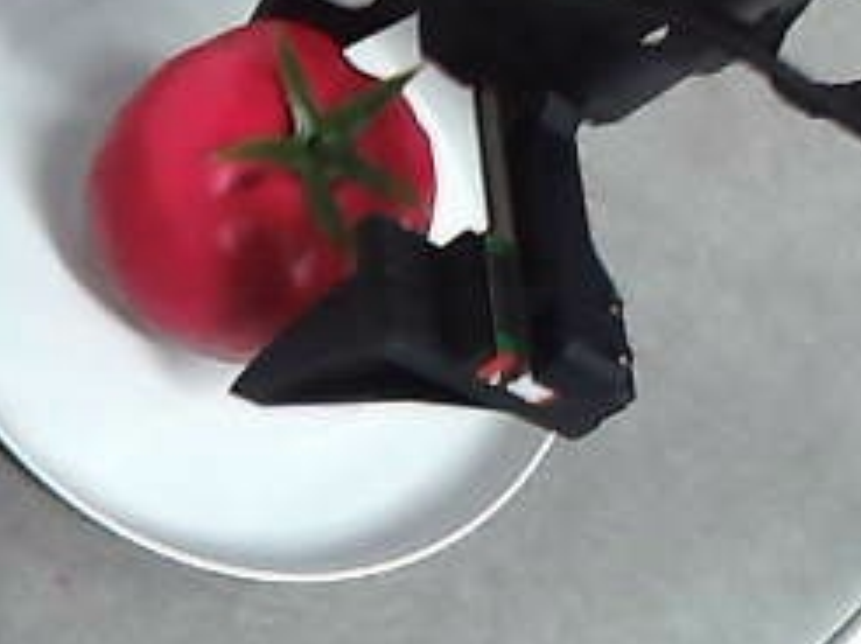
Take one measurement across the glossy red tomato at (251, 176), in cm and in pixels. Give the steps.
True size ≈ 8.1 cm
Opposite edges: (110, 278), (382, 82)
Size in the image = √((382 − 110)² + (278 − 82)²) = 335 px
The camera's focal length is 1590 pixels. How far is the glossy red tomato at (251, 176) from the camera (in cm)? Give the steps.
Depth = focal length × true size ÷ size in the image = 1590 × 8.1 ÷ 335 = 38.4 cm
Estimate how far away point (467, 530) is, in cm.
41.1
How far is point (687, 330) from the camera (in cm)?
47.7
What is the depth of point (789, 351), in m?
0.491
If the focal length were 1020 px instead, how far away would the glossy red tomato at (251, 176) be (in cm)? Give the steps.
Depth = focal length × true size ÷ size in the image = 1020 × 8.1 ÷ 335 = 24.7 cm
